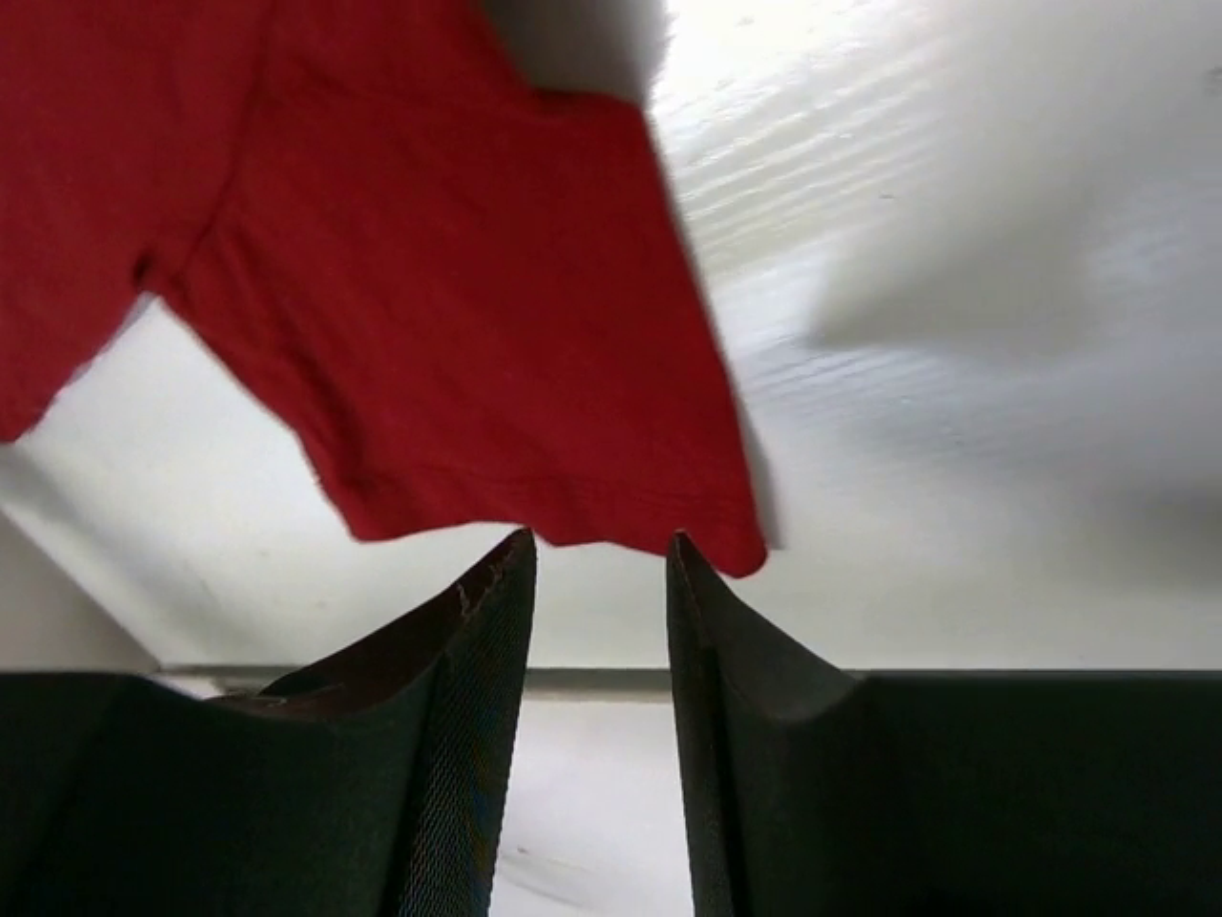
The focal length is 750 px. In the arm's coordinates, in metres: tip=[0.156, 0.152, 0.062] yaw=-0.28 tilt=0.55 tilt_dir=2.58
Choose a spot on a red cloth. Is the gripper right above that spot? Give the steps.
Red cloth: at (422, 249)
Spot straight below the gripper: (709, 414)
Offset right in the picture ≈ -0.082 m
Offset up in the picture ≈ 0.024 m
Picture right, in the arm's axes = (cos(yaw), sin(yaw)) = (cos(-0.28), sin(-0.28)) = (0.961, -0.276)
Picture up, in the arm's axes = (-sin(yaw), cos(yaw)) = (0.276, 0.961)
Move = offset right · picture right + offset up · picture up = -0.082 · (0.961, -0.276) + 0.024 · (0.276, 0.961) = (-0.072, 0.046) m
Goal = tip + move = (0.156, 0.152) + (-0.072, 0.046) = (0.084, 0.198) m
Distance to move = √((-0.072)² + 0.046²) = 0.085 m
Lined up (within 0.02 m)? 0.085 ≥ 0.02, so no
